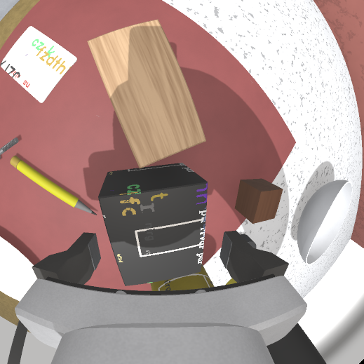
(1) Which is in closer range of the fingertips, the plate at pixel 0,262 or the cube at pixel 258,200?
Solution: The cube.
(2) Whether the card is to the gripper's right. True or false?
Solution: False.
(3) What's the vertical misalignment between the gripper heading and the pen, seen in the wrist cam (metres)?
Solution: 0.039m up.
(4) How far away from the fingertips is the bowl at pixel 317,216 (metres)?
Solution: 0.254m.
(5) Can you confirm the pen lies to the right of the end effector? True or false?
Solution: False.
